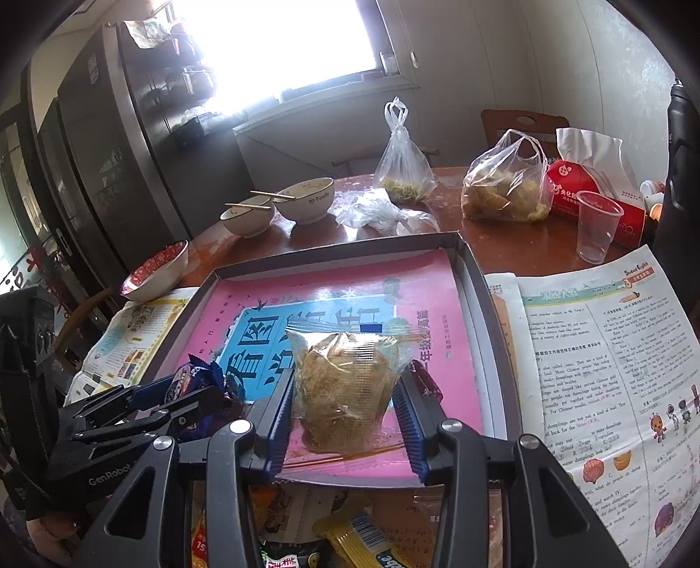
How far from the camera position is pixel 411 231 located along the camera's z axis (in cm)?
29.1

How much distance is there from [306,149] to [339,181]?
2.236 ft

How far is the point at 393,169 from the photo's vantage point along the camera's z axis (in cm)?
41.5

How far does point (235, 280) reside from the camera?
32.8cm

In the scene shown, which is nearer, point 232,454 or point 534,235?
point 232,454

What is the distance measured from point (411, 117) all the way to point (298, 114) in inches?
20.49

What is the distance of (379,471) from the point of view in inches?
5.06

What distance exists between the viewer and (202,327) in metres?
0.28

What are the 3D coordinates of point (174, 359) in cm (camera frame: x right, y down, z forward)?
(-18.6, 5.8, 24.3)

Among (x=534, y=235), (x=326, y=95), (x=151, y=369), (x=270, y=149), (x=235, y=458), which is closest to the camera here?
(x=235, y=458)

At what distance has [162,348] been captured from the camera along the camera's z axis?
232 millimetres

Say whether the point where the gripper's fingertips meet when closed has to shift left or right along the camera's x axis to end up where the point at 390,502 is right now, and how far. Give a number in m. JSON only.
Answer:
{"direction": "right", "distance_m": 0.025}

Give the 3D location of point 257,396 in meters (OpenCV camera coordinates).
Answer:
(-0.071, 0.072, 0.197)

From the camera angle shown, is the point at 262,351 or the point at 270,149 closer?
the point at 262,351

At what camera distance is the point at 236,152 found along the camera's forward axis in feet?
3.58

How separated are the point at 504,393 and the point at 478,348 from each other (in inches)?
1.84

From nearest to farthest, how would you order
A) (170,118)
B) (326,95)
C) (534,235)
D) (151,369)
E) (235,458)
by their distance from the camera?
(235,458)
(151,369)
(534,235)
(170,118)
(326,95)

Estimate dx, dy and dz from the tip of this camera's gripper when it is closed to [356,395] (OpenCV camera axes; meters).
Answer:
(0.002, -0.004, -0.035)

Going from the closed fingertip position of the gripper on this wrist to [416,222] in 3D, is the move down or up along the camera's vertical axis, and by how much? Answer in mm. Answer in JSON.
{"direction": "up", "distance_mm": 130}

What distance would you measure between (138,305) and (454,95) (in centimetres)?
135.1

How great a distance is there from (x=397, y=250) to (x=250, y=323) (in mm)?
171

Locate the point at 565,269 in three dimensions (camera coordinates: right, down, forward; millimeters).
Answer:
(245, -41, 227)

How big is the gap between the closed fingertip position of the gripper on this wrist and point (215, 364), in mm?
100

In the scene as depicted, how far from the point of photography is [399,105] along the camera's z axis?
1.058ft

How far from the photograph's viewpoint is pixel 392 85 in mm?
871

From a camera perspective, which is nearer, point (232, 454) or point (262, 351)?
point (232, 454)
